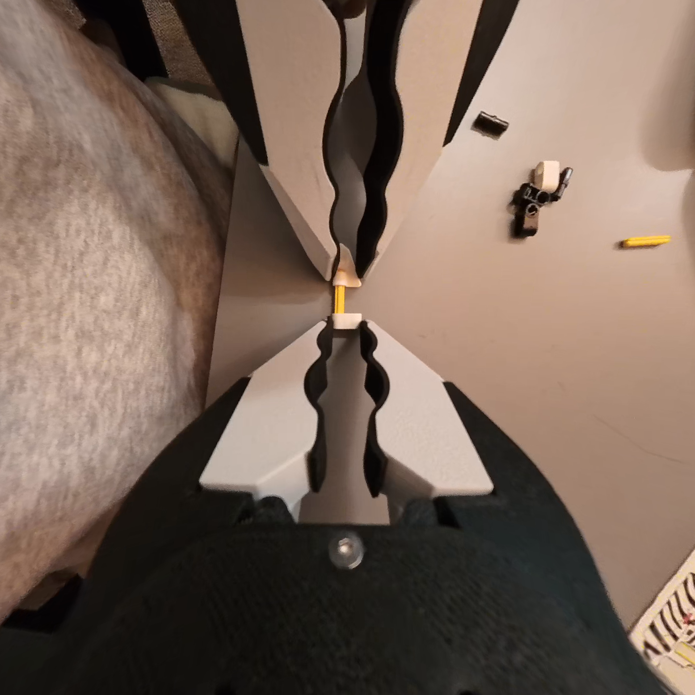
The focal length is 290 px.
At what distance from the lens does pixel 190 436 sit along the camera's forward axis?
2.93 inches

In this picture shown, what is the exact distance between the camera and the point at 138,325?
0.409 ft

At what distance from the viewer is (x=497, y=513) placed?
0.059 metres

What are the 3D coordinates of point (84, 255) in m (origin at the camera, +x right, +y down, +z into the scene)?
(-0.097, -0.034, 0.108)

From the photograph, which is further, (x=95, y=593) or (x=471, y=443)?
(x=471, y=443)

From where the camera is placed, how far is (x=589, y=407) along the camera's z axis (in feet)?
0.556

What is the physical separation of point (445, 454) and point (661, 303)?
0.189m

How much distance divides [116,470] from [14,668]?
0.823 feet

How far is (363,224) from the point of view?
0.437 feet

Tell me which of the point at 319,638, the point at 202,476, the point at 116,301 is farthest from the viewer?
the point at 116,301

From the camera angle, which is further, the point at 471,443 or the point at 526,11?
the point at 526,11

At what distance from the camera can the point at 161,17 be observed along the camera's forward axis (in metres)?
0.718

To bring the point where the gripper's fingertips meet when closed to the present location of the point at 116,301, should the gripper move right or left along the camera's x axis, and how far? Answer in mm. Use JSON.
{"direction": "left", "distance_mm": 93}

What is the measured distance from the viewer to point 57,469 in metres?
0.112

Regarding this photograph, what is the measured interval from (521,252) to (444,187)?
55 millimetres

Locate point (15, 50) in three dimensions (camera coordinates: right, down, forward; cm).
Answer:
(-12.3, -11.0, 10.8)

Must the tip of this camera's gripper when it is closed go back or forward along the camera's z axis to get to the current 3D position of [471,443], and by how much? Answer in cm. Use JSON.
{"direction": "back", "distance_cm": 7.9}

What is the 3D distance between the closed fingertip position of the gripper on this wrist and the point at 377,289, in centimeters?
2.4

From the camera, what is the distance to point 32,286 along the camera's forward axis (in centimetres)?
10.0

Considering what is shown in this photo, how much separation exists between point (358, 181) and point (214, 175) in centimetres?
10.2

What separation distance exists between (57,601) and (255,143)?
377 millimetres

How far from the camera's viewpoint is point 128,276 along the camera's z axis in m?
0.119

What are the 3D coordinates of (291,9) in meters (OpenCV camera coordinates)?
(-0.013, -0.080, 0.069)

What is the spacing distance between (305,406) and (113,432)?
0.097 metres

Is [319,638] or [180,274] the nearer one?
[319,638]

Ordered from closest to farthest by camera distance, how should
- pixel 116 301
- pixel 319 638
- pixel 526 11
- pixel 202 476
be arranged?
pixel 319 638, pixel 202 476, pixel 116 301, pixel 526 11

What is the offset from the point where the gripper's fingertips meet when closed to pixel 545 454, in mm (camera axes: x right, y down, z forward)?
(116, 77, 18)
